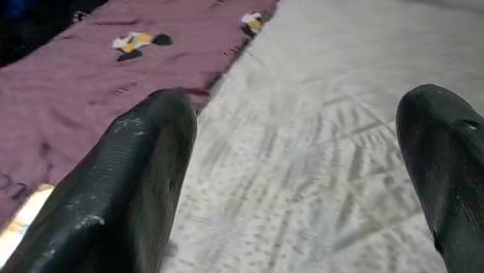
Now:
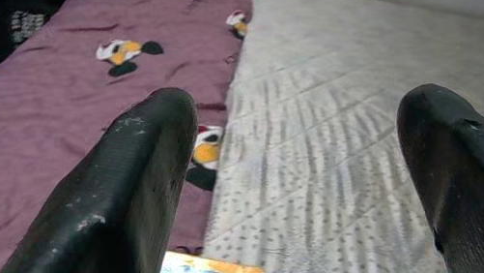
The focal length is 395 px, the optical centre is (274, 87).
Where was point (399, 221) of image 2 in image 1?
[337, 210]
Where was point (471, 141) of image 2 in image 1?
on the gripper
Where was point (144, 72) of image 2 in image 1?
[146, 59]
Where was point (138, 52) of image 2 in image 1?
[147, 43]
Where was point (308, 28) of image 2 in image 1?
[326, 28]
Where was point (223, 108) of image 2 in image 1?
[204, 94]
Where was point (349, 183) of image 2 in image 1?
[299, 170]
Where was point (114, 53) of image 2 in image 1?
[128, 43]
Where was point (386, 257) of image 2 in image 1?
[306, 241]
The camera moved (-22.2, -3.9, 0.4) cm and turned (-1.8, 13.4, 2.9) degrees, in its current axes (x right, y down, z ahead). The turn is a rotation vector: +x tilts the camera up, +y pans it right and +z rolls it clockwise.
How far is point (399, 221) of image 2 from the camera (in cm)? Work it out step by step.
Same point in image 1: (337, 210)
Lens distortion: small
With the camera's turn undone = (337, 210) rotated by (1.8, -13.4, -2.9) degrees = (250, 194)
Parallax in x = 250 - 399 = -149 px
Pixels from centre = 250 - 274 = -24 px
Depth = (focal length * move right - pixels from centre * move ahead) / parallax = (395 * (-22.2) - (-24) * 0.4) / (-149) = (-8769 - (-9.6)) / (-149) = -8759.4 / (-149) = 58.8 cm
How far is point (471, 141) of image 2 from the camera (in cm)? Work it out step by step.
Same point in image 1: it moves with the camera, so can't triangulate
Depth: about 7.0 cm
